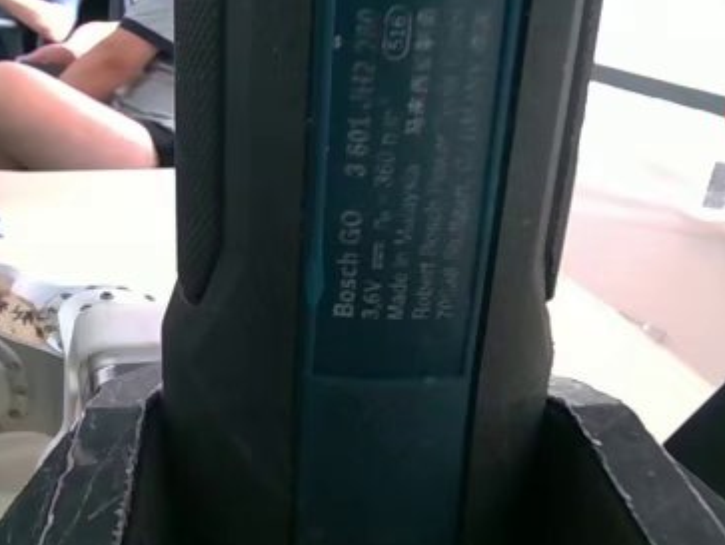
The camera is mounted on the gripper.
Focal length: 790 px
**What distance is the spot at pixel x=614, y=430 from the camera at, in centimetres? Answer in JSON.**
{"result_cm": 7.3}

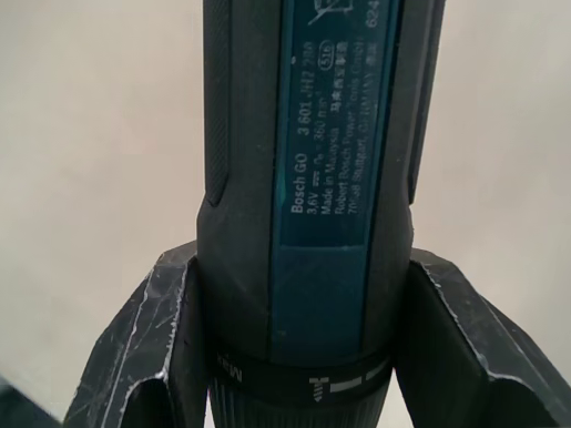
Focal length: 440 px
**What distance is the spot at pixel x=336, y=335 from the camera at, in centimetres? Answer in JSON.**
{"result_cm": 7.0}

